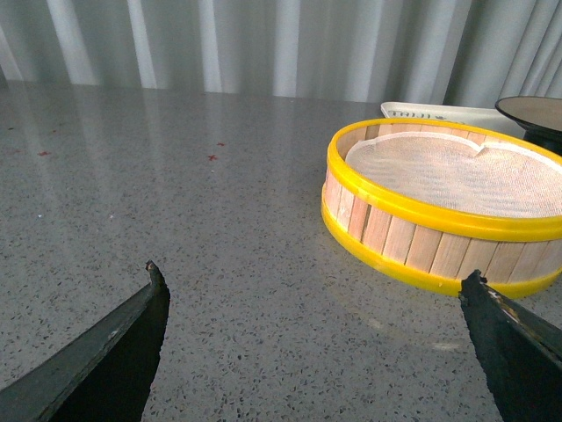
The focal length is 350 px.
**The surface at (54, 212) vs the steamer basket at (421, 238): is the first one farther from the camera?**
Yes.

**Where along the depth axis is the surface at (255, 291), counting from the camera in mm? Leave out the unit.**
250

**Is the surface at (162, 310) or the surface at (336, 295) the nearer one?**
surface at (162, 310)

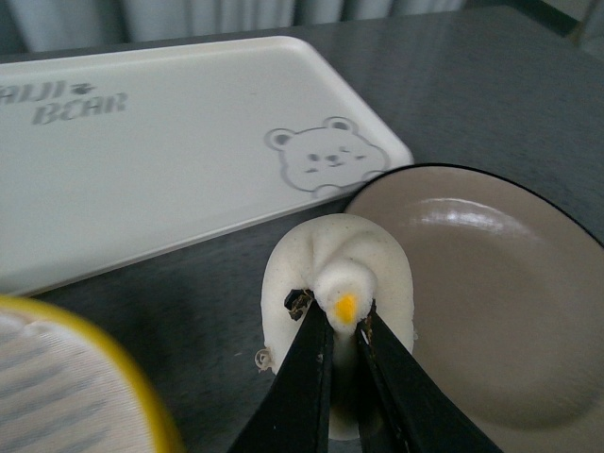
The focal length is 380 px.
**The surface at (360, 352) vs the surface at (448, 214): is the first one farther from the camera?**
No.

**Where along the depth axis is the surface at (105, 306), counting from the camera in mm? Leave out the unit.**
237

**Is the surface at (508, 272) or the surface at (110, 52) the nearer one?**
surface at (508, 272)

